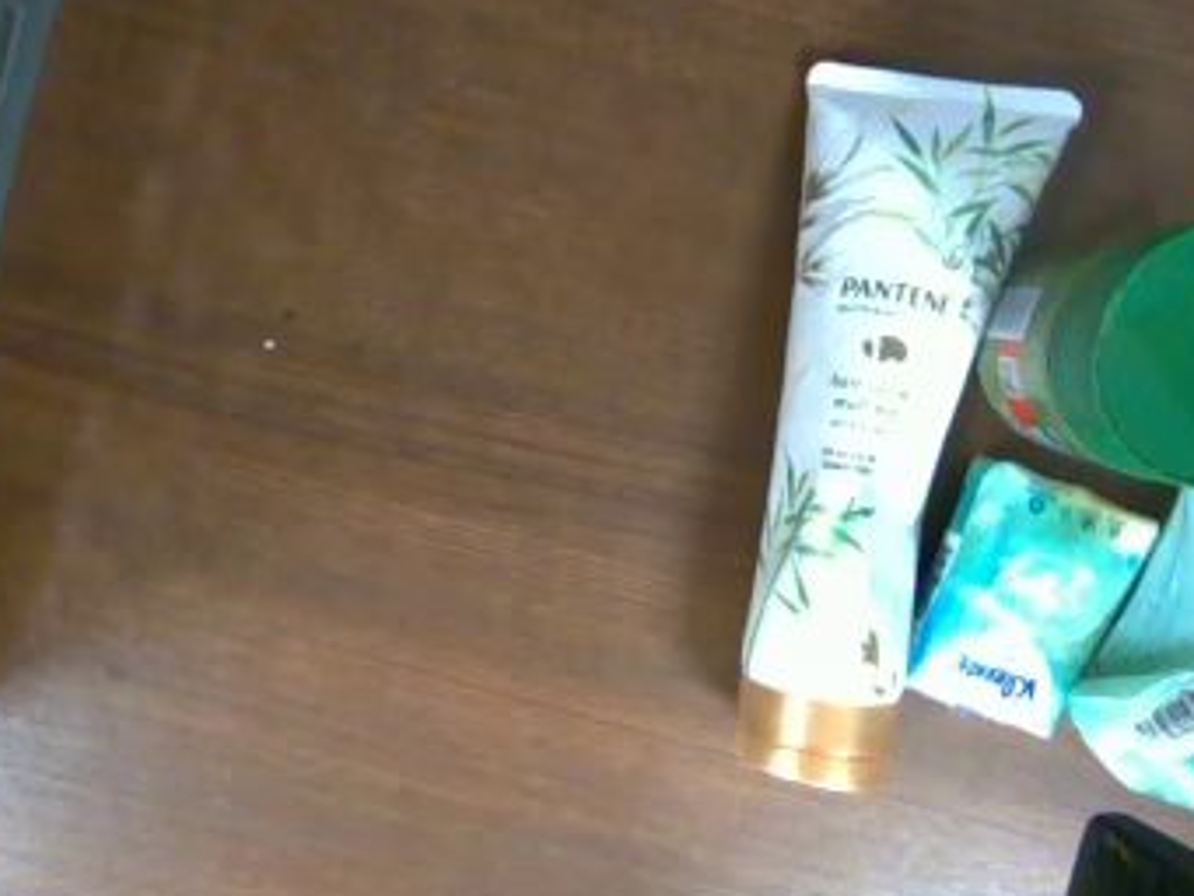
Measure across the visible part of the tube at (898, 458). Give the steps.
Actual size ~ 21.0 cm
Opposite edges: (857, 788), (945, 83)
Size in the image = sqrt((945 - 857)**2 + (788 - 83)**2) = 710 px
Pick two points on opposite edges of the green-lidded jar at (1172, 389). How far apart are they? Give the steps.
Actual size ~ 6.0 cm
Opposite edges: (1172, 236), (1172, 481)
Size in the image = 481 - 236 = 245 px
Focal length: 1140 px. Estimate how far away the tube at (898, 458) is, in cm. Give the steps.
Distance from the camera = focal length * actual size / size in the image = 1140 * 21.0 / 710 = 33.7 cm
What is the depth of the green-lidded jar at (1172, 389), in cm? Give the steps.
Distance from the camera = focal length * actual size / size in the image = 1140 * 6.0 / 245 = 27.9 cm
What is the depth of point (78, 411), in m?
0.375
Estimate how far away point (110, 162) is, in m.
0.363
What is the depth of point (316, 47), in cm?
35.5
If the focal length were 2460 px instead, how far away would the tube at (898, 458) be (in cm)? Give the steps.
Distance from the camera = focal length * actual size / size in the image = 2460 * 21.0 / 710 = 72.8 cm
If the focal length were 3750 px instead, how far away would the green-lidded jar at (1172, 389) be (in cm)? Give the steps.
Distance from the camera = focal length * actual size / size in the image = 3750 * 6.0 / 245 = 91.8 cm
